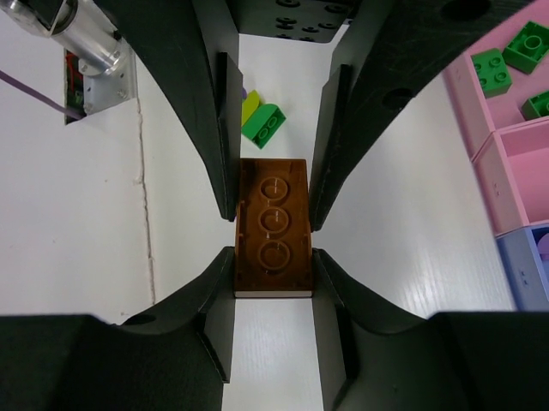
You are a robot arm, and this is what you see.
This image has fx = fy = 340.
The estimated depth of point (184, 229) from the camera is 41 centimeters.
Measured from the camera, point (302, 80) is 39 centimeters away.
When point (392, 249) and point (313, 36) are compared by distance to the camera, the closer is point (313, 36).
